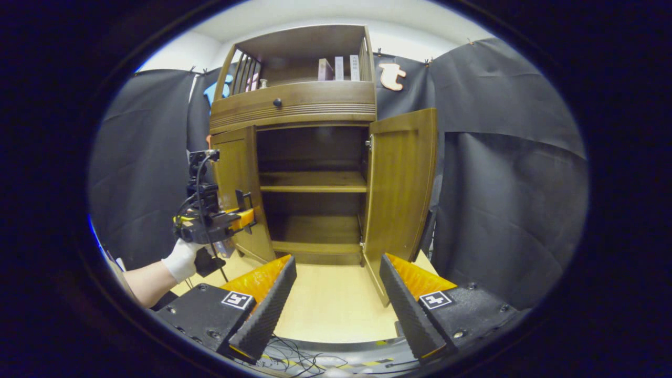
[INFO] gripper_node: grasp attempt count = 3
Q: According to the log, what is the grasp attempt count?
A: 3 attempts
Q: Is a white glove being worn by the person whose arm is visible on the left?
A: Yes, it is.
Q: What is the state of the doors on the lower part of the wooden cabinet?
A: The doors of the cabinet are open.
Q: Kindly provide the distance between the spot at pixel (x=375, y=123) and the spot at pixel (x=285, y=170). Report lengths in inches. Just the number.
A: 20.7
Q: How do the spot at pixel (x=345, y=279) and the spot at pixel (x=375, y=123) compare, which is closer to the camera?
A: spot at pixel (x=375, y=123)
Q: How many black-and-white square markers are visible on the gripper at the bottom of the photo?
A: There are two black-and-white square markers.
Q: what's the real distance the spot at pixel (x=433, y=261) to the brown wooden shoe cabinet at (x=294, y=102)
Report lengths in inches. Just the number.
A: 53.4
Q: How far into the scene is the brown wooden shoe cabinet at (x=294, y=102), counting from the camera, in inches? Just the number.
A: 16.1
